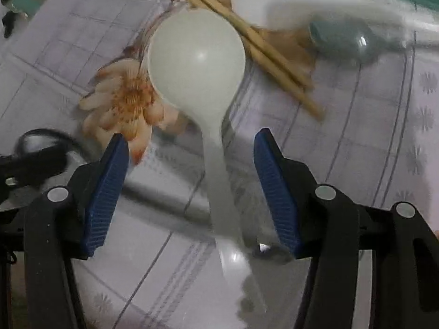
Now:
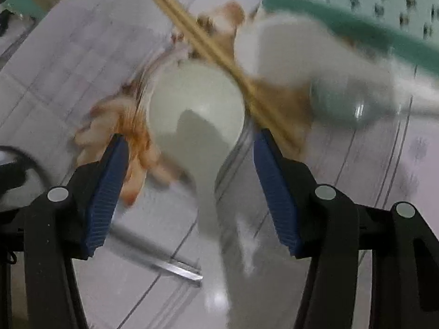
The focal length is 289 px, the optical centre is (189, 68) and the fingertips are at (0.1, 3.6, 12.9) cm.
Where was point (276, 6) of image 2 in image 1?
out of view
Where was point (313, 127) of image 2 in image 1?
[317, 65]
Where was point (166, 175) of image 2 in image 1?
[172, 127]
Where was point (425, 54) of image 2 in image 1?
out of view
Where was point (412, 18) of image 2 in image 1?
out of view
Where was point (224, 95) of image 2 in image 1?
[224, 42]
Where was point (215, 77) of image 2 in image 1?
[214, 26]
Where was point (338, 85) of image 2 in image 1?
[337, 23]
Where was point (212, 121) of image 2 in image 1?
[213, 66]
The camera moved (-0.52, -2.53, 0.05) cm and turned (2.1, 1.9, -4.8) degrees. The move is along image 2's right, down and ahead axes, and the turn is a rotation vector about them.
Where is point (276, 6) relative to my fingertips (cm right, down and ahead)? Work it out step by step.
In image 1: out of view, so can't triangulate
Depth ≈ 21.7 cm
Right of the camera ≈ 6.9 cm
Down from the camera ≈ -5.0 cm
From the fingertips = (right, down, depth) - fingertips = (6.9, -5.0, 21.7) - (0.1, 3.6, 12.9) = (6.8, -8.6, 8.8) cm
Between the fingers? no
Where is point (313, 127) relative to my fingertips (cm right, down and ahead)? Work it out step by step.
In image 1: (317, 65)
Lens distortion: too large to triangulate
Depth ≈ 16.2 cm
Right of the camera ≈ 7.6 cm
Down from the camera ≈ 3.6 cm
From the fingertips = (right, down, depth) - fingertips = (7.6, 3.6, 16.2) - (0.1, 3.6, 12.9) = (7.5, 0.0, 3.3) cm
Between the fingers? no
